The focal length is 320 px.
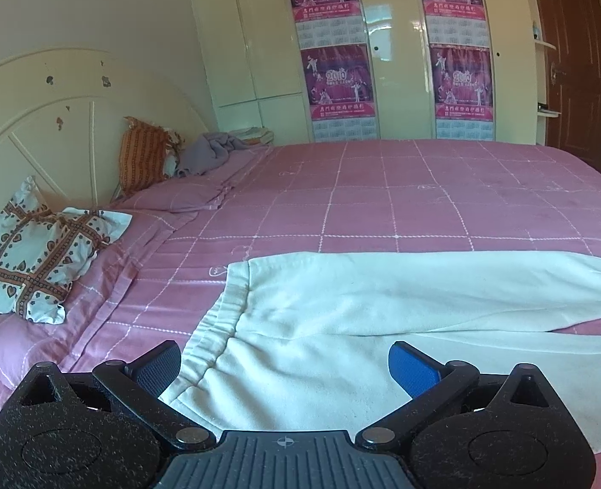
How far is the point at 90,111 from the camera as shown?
2.827ft

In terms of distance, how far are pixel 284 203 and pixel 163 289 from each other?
0.371 meters

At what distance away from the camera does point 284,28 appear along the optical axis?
5.010 feet

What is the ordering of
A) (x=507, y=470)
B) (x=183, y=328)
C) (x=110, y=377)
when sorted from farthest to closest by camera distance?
(x=183, y=328)
(x=110, y=377)
(x=507, y=470)

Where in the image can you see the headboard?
[31, 114]

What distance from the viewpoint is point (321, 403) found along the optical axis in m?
0.323

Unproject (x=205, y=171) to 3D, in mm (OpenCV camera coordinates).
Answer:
(-359, -285, 1155)

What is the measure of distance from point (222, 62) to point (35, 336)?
181.1 centimetres

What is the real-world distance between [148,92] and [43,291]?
103.1cm

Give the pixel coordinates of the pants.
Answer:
[371,314]

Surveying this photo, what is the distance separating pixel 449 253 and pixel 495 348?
21.2cm

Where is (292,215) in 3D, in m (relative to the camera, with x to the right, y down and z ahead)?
(-0.019, -0.068, 0.741)

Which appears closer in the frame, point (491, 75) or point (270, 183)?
point (270, 183)

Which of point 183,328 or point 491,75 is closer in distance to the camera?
point 183,328

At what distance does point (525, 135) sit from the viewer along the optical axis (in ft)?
5.101

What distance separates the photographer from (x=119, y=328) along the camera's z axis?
49.6cm

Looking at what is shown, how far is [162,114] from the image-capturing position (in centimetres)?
124.3

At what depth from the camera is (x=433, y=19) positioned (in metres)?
1.344

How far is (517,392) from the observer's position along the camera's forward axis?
2.99 inches
